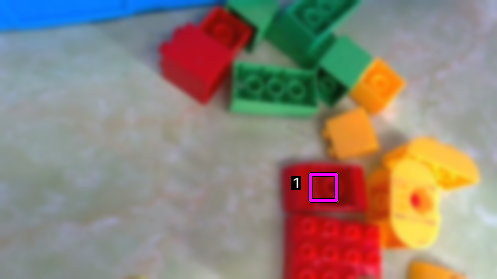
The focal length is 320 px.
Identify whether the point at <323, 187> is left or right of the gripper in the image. right
